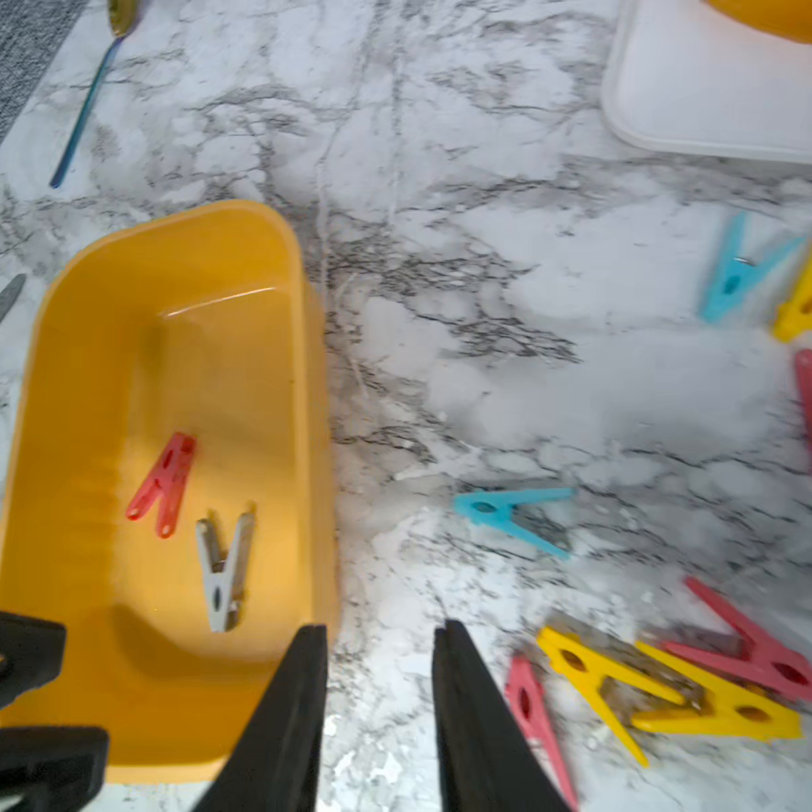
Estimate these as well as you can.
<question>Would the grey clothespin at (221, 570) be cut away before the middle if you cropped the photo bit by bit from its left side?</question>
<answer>Yes</answer>
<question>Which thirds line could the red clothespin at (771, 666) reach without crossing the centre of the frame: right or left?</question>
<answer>Right</answer>
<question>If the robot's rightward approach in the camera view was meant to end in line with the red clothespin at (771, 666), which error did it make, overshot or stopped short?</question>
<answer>Stopped short</answer>
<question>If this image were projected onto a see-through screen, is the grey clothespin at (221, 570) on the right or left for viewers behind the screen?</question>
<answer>Right</answer>
